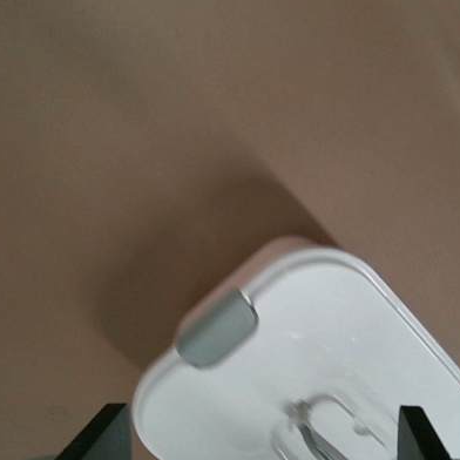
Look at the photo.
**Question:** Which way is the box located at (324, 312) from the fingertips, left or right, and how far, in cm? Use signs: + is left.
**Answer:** -3.5

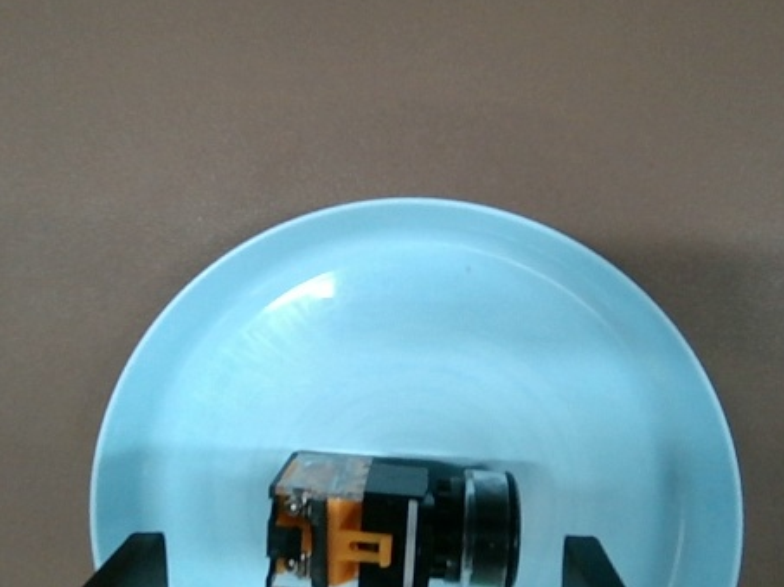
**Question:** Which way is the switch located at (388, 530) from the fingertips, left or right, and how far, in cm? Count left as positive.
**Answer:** -0.5

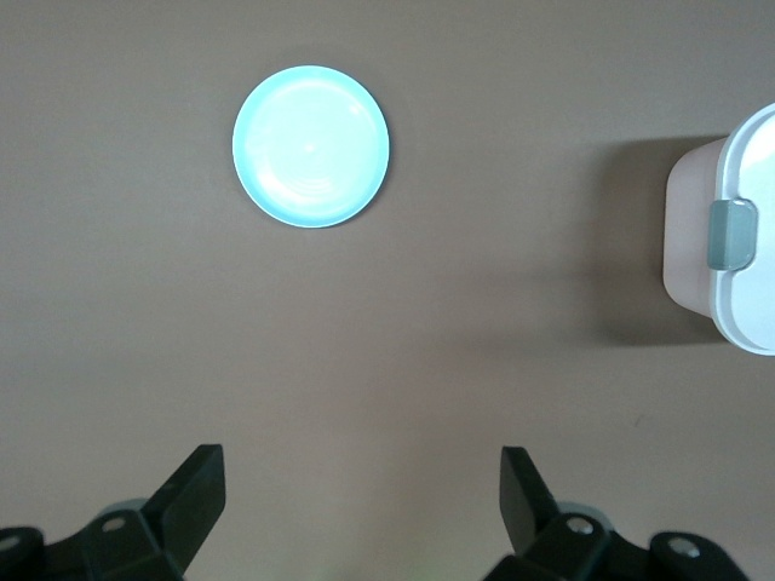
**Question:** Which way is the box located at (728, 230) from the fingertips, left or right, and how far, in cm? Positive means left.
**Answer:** -32.0

